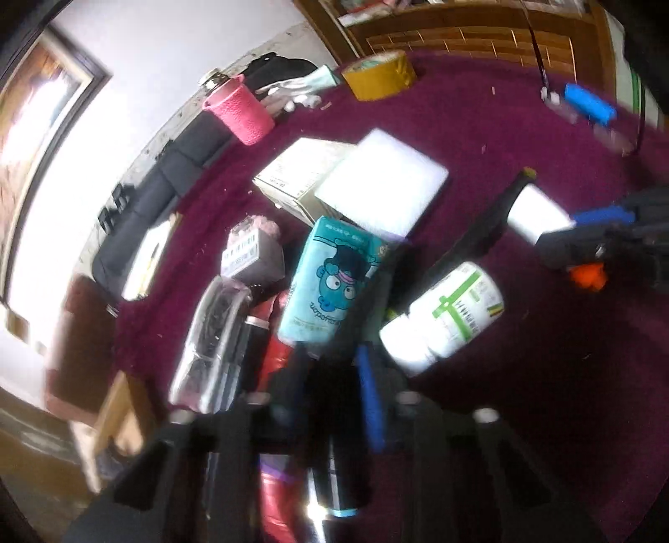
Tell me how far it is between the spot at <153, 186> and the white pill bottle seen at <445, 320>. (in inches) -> 59.4
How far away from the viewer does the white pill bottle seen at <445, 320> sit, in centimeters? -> 10.5
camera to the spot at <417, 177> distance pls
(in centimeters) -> 16.7
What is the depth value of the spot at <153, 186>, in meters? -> 1.072
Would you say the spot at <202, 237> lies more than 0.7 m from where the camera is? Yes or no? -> no
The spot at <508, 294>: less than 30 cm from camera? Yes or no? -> yes
